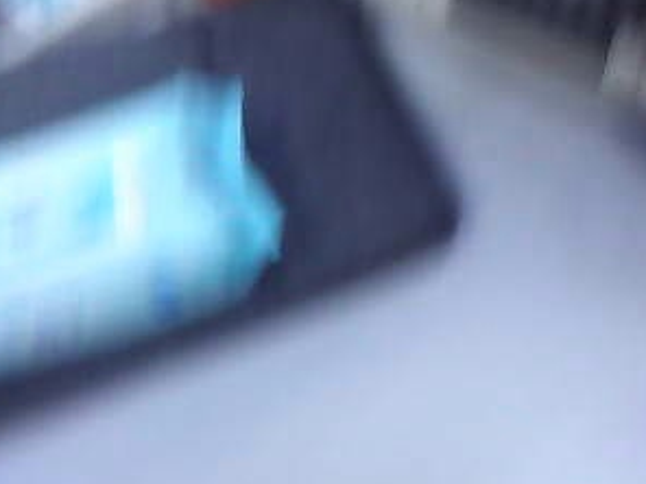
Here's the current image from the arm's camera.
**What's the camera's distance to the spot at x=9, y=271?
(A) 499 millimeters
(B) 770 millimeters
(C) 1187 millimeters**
(A)

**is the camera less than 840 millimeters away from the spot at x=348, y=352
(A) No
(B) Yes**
(B)

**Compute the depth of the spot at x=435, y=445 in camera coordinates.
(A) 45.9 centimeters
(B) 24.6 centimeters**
(A)

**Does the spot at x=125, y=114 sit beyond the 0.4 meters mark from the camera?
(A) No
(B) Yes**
(B)

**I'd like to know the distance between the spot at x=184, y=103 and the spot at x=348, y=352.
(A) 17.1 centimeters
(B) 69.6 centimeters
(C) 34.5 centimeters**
(A)

